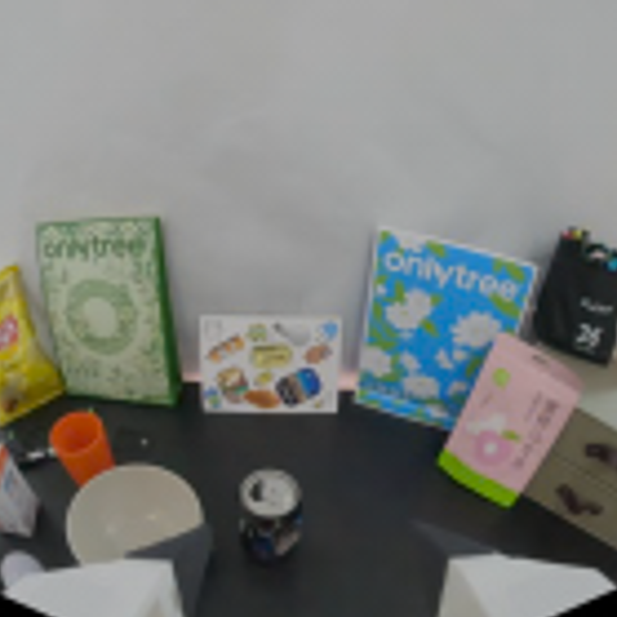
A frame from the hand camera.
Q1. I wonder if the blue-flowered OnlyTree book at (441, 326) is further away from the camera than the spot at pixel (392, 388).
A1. No

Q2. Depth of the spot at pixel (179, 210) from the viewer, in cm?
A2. 47 cm

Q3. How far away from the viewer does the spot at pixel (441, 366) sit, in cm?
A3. 51 cm

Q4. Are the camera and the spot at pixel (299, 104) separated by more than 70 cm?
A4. No

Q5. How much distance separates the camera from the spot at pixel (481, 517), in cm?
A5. 42 cm

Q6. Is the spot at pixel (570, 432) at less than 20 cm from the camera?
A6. No

